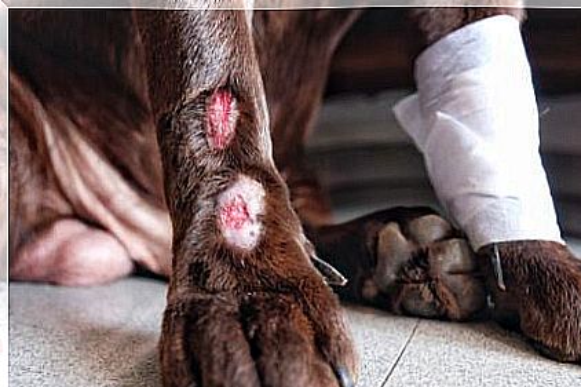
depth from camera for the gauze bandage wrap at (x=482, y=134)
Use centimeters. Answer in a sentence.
From where the picture was taken, the gauze bandage wrap at (x=482, y=134) is about 80.9 cm away.
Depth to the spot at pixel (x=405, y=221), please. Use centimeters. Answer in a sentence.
In camera coordinates, the spot at pixel (x=405, y=221) has a depth of 83.5 cm.
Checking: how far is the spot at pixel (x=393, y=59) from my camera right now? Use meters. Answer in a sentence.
Looking through the camera, the spot at pixel (x=393, y=59) is about 1.102 m away.
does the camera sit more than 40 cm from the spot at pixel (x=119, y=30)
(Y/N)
Y
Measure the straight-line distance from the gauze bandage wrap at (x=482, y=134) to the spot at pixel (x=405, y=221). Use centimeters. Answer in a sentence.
distance from the gauze bandage wrap at (x=482, y=134) to the spot at pixel (x=405, y=221) is roughly 6.2 cm
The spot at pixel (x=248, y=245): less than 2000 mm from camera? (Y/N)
Y
